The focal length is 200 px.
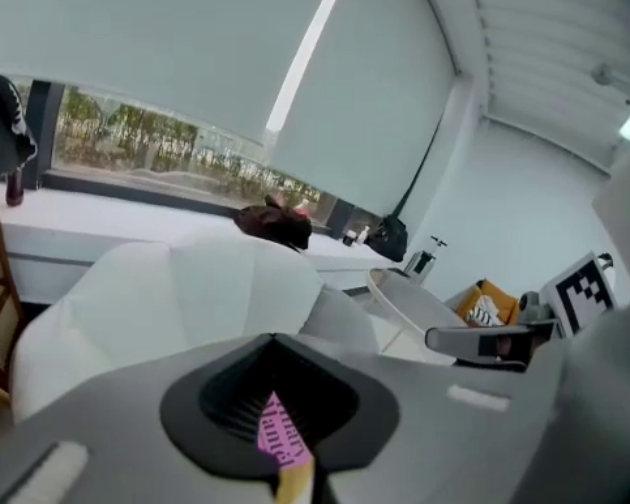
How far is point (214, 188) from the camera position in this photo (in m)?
0.827

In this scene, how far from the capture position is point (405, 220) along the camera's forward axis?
2.035 metres

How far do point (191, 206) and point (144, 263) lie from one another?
0.482 metres

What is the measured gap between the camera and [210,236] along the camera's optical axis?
0.467 meters

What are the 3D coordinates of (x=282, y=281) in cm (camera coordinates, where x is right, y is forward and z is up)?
(-9.2, 56.2, -8.6)

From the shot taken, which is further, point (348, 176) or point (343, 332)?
point (348, 176)

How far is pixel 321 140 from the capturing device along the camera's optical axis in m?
0.893

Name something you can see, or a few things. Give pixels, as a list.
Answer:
- book [282,432]

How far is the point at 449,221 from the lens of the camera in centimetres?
255.9

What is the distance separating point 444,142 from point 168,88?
2339 millimetres

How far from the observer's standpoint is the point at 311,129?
822 millimetres

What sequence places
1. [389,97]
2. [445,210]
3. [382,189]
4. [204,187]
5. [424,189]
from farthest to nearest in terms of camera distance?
1. [445,210]
2. [424,189]
3. [382,189]
4. [389,97]
5. [204,187]

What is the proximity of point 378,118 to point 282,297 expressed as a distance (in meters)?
1.218

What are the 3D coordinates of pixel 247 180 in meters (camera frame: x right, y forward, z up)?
(-0.335, 0.917, 0.363)

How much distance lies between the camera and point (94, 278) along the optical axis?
23.2 centimetres

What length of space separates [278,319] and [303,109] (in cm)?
83.6

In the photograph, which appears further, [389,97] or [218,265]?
[389,97]

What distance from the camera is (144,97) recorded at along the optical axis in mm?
349
